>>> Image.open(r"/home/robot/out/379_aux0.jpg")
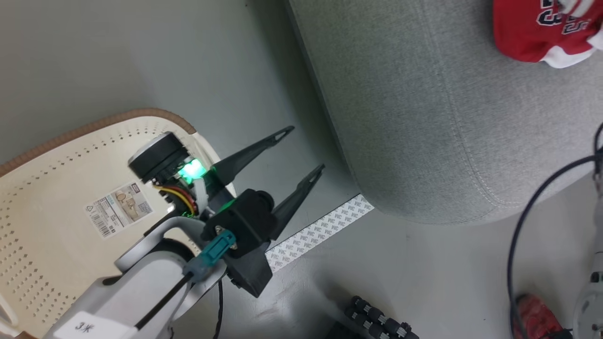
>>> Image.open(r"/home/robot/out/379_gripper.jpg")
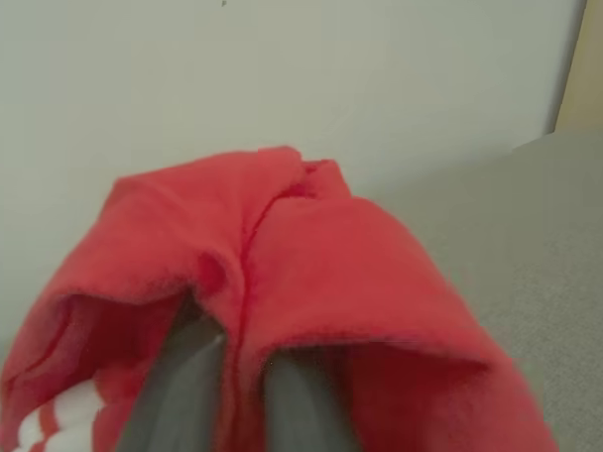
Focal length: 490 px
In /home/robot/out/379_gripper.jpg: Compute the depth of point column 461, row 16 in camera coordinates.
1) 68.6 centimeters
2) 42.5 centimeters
1
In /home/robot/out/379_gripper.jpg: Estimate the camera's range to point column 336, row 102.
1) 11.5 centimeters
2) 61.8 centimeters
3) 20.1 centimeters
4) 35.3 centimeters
2
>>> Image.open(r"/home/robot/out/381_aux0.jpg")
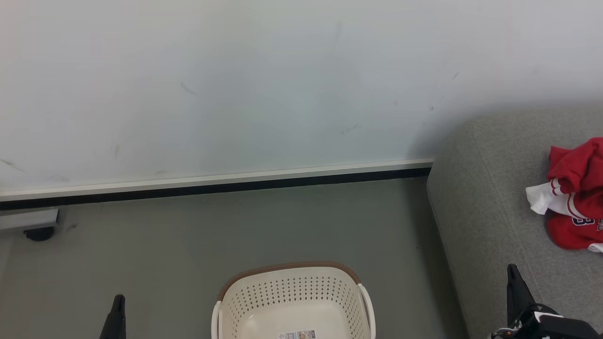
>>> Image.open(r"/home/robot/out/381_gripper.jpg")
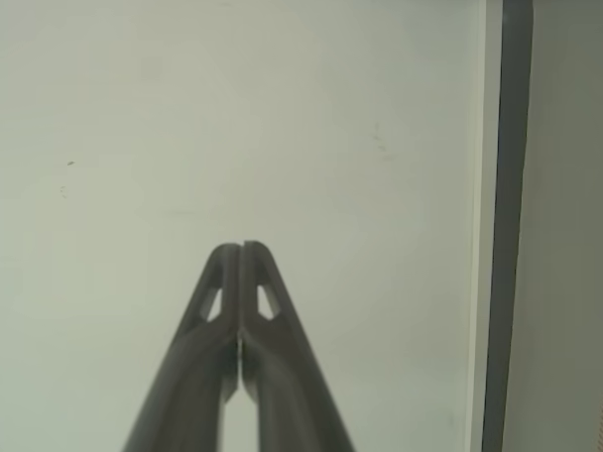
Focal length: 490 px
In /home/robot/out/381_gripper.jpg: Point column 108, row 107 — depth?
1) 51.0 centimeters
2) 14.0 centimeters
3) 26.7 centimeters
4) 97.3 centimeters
1
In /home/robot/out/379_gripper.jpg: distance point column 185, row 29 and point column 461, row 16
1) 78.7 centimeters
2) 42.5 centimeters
2
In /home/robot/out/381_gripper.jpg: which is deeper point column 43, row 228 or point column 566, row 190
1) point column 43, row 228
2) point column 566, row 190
2
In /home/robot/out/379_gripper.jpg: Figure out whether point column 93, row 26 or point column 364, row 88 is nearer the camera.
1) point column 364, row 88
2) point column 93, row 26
2
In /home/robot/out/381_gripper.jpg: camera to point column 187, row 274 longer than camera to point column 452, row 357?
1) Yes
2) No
2
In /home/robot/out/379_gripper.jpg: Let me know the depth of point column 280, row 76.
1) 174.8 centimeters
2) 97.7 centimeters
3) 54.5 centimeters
3
